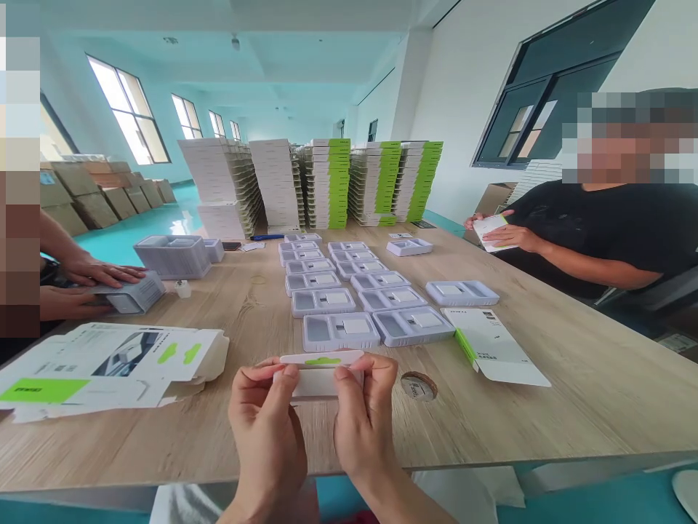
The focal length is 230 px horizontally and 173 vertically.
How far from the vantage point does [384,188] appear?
1.09m

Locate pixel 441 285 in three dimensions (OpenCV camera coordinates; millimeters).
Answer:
(234, 81, 624)

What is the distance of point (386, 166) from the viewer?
102.6 cm

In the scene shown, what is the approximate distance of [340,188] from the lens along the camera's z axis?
95.2cm

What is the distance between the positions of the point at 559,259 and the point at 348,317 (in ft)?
2.21

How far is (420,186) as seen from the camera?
112.8 cm

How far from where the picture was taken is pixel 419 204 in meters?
1.19

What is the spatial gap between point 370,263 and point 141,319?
61.8 cm

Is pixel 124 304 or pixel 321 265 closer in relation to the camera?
pixel 124 304

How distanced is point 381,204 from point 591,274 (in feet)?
2.60

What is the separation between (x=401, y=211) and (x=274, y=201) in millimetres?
648

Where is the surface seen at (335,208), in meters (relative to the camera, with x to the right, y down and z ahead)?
(-0.066, -0.314, 0.992)

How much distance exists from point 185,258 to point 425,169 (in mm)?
1087

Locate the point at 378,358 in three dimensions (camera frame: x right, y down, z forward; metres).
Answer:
(0.028, 0.129, 0.237)

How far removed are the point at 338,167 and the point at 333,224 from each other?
0.32 m

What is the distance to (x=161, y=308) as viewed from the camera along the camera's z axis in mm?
493

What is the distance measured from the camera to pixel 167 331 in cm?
32.3

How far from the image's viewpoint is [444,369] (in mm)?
413

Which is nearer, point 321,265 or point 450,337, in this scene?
point 450,337

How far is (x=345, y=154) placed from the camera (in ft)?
2.90
